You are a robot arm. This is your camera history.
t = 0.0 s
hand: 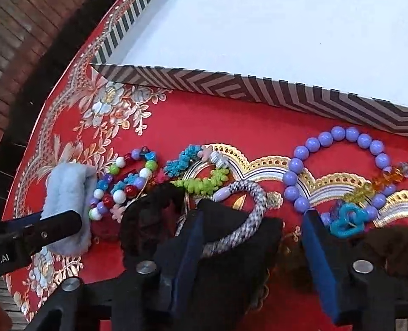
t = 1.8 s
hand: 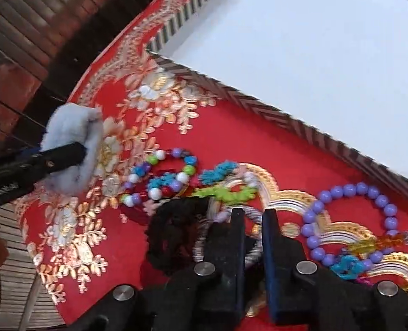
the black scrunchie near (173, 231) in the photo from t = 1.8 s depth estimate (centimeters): 17
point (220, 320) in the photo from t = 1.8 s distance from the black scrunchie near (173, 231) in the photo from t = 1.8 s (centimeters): 10
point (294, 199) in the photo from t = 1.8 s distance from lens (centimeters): 18
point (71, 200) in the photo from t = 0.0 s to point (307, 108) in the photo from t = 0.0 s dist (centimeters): 20
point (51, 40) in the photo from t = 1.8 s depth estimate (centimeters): 39
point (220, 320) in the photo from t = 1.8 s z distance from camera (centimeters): 7
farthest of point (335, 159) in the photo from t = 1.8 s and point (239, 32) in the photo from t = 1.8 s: point (239, 32) in the photo from t = 1.8 s
